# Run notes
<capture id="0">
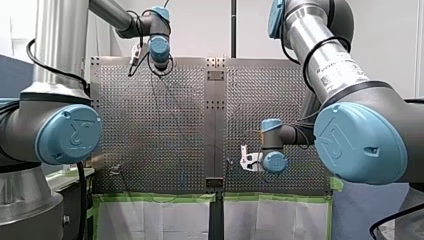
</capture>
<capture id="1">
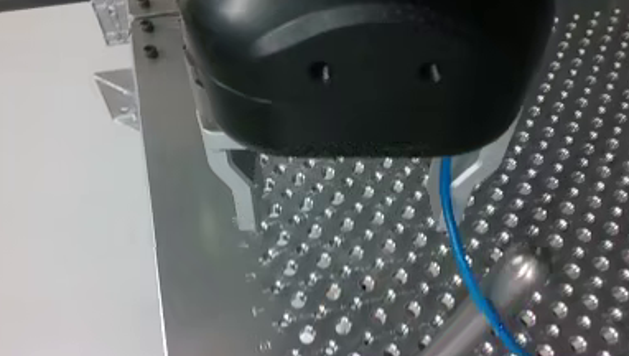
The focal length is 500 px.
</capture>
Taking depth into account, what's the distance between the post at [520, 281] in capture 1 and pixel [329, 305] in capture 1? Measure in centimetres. 16.2 cm
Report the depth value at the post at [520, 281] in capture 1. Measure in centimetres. 12.3 cm
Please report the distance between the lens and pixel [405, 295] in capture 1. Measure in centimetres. 27.9 cm
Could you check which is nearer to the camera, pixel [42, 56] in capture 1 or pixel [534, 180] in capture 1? pixel [534, 180] in capture 1
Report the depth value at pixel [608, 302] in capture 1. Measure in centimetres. 28.3 cm
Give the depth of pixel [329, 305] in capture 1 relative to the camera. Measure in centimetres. 27.3 cm
